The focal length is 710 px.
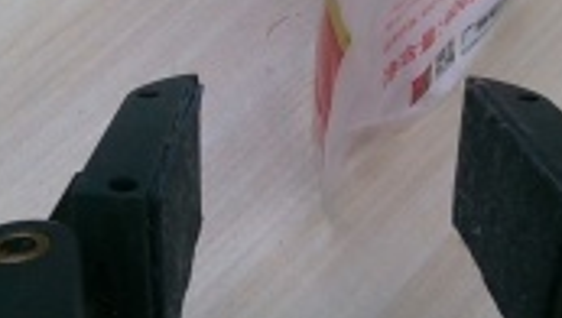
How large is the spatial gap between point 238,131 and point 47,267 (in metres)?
0.111

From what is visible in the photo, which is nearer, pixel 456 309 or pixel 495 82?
pixel 495 82

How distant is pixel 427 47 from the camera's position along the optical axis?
0.501 ft

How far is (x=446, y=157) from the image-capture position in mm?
180

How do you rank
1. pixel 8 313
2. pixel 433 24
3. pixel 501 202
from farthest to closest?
pixel 433 24, pixel 501 202, pixel 8 313

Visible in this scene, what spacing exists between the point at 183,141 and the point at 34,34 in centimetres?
11.2

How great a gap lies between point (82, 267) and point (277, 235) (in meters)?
0.097

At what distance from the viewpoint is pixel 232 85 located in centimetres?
18.7

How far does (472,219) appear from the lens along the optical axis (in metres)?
0.105

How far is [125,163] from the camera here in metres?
0.085

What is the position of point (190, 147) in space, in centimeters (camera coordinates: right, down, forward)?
(-1.3, -0.2, 10.4)

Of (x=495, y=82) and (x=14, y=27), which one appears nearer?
(x=495, y=82)

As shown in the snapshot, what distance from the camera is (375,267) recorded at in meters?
0.166

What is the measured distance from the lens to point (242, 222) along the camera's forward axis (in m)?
0.169

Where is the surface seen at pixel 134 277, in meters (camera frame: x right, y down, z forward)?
(-0.017, 0.013, 0.081)

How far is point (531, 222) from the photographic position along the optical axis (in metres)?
0.085

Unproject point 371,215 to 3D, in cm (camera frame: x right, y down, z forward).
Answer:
(2.2, 1.4, 17.2)

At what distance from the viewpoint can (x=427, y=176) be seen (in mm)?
177

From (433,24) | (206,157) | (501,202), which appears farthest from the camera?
(206,157)

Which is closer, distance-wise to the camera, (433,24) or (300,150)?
(433,24)

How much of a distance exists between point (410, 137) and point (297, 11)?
0.050m

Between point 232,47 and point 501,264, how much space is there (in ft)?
0.382
